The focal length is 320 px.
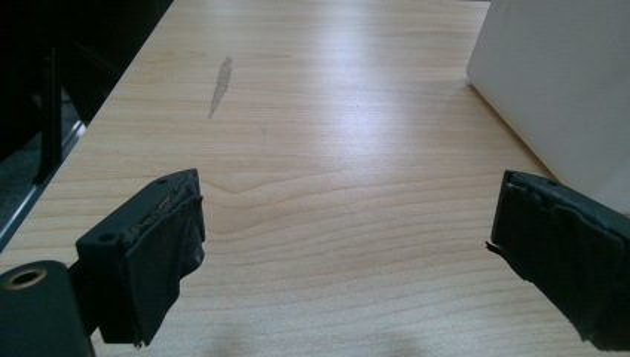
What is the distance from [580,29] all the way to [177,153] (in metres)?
0.225

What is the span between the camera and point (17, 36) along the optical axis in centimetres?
94.5

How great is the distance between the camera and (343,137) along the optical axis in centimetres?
20.5

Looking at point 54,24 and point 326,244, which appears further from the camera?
point 54,24

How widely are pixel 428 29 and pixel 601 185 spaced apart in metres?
0.264

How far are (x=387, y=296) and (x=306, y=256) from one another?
3.7 centimetres

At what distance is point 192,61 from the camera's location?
0.266 metres

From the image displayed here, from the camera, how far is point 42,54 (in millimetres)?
1011

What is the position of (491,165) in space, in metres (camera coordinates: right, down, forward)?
(0.106, -0.008, 0.194)

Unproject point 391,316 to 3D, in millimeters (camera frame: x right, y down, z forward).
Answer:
(30, 53, 125)

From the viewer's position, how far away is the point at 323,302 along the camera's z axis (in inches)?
4.99

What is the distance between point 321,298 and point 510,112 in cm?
18.4

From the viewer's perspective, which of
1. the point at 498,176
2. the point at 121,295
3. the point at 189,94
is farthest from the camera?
the point at 189,94

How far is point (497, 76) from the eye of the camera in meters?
0.230

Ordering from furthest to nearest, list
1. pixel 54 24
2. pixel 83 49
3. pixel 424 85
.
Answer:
pixel 83 49 > pixel 54 24 > pixel 424 85

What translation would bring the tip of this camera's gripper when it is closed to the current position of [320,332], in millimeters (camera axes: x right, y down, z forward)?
(-8, 49, 5)

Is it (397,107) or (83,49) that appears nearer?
(397,107)

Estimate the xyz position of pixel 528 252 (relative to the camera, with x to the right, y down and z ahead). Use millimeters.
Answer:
(56, 19, 84)

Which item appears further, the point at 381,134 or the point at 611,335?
the point at 381,134

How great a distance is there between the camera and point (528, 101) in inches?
7.97

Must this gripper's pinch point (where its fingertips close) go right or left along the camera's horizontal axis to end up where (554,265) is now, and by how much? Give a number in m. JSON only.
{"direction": "right", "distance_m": 0.048}

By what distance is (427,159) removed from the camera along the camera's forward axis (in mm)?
194

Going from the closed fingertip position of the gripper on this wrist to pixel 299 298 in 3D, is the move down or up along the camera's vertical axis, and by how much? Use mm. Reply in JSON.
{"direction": "down", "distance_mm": 40}

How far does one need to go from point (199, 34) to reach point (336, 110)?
0.173 meters

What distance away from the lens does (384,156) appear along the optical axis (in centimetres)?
19.4

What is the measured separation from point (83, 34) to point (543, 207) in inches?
55.19

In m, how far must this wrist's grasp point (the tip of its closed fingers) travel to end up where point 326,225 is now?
0.043
